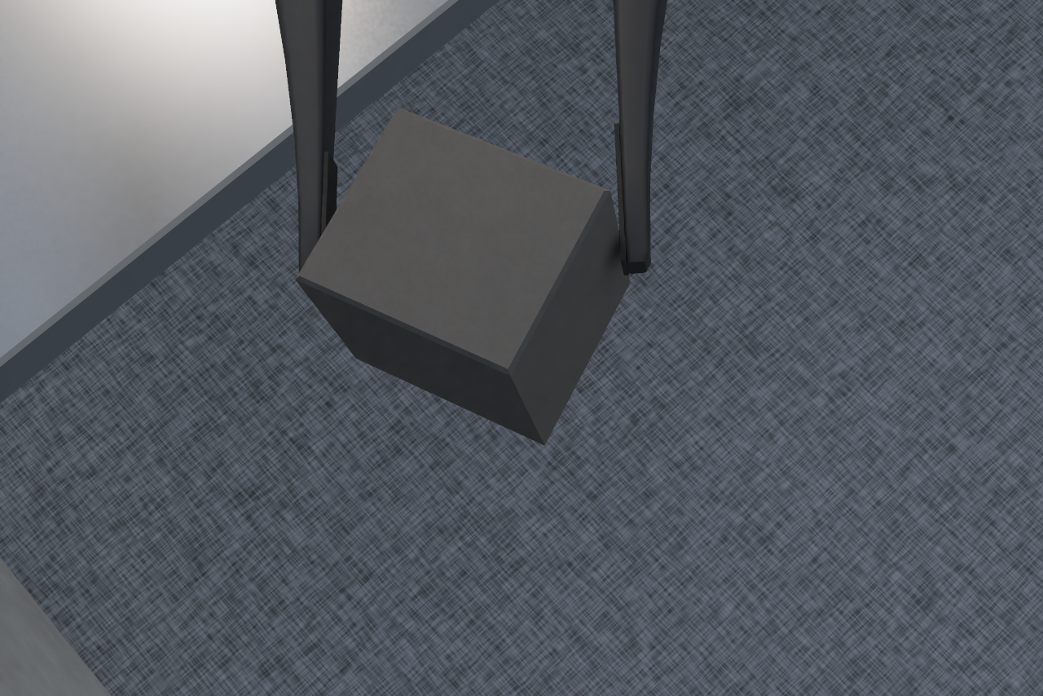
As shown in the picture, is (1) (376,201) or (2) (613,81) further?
(2) (613,81)

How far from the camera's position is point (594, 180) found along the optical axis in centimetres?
128.2

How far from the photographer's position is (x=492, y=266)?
0.225 m

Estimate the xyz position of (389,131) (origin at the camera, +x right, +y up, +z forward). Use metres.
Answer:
(-0.023, 0.037, 0.237)

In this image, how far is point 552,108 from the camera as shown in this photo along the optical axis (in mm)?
1303

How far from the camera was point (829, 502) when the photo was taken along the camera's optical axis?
1.194 m

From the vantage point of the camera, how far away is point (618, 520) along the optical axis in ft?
3.906

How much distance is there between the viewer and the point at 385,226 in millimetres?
231

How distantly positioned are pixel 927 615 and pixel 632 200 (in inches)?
39.74

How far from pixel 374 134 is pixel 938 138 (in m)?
0.526

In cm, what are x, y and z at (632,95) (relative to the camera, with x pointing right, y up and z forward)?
(2.0, 4.5, 24.9)

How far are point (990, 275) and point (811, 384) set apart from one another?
0.196 metres

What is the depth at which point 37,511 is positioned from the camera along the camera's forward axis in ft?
3.919

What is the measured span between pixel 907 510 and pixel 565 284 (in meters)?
1.031

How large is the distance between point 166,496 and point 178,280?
19.8 centimetres

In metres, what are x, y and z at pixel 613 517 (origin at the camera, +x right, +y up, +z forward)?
(0.079, -0.145, 1.191)

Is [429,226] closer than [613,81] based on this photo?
Yes

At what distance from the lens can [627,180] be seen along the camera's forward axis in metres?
0.244

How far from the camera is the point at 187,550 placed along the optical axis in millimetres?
1184

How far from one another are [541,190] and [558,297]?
18 millimetres
